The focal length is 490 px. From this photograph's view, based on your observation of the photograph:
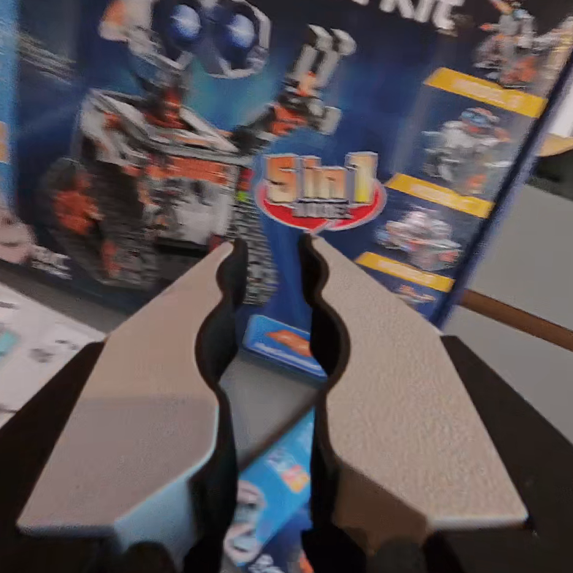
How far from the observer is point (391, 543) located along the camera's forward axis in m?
0.061

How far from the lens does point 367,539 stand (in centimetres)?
7.3

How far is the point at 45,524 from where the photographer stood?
0.208 ft

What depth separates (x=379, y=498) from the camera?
0.221 ft

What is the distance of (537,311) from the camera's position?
38.5cm

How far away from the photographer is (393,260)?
0.821ft

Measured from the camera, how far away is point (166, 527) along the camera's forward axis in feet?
0.222

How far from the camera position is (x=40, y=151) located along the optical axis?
0.890ft

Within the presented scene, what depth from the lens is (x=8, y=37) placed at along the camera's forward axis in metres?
0.248

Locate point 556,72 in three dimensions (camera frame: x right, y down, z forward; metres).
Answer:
(0.109, -0.087, 0.201)
